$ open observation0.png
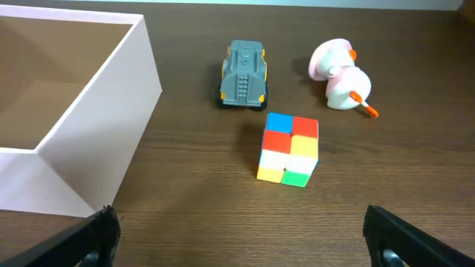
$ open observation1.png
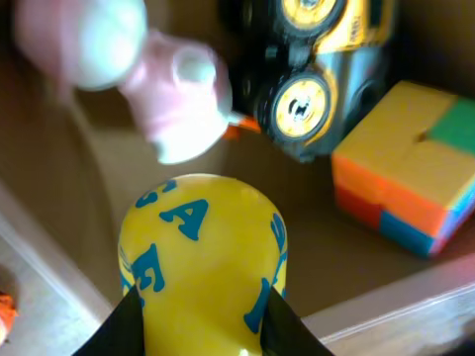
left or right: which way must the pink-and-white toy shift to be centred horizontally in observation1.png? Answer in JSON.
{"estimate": "right"}
